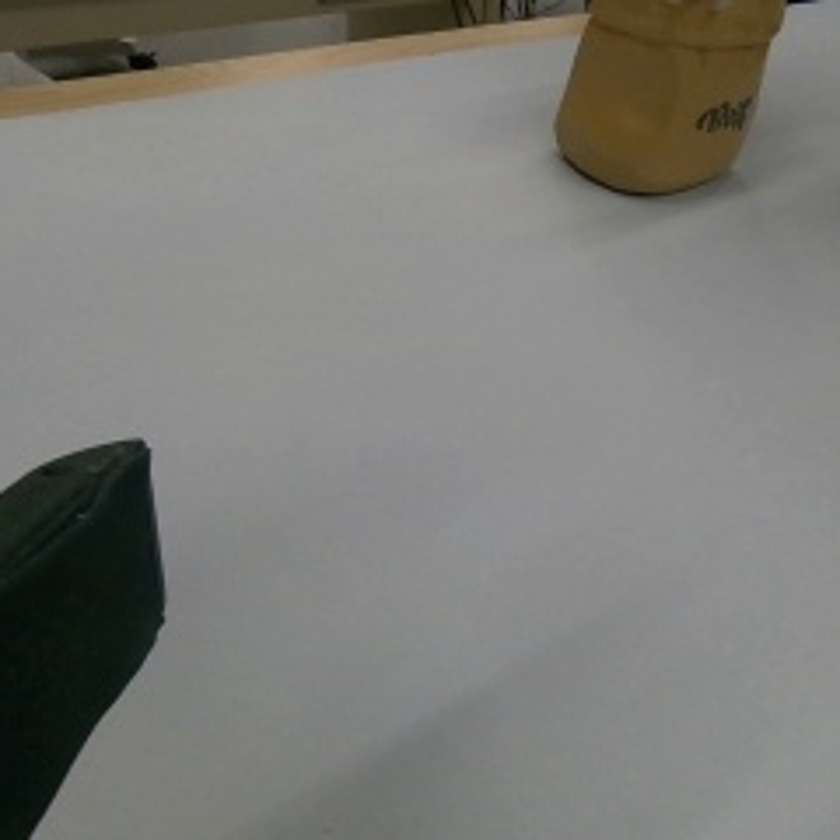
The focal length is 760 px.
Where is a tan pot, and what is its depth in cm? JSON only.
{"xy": [673, 54], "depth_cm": 28.2}
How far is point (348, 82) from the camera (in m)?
0.393
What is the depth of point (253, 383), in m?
0.217
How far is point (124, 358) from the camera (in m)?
0.221
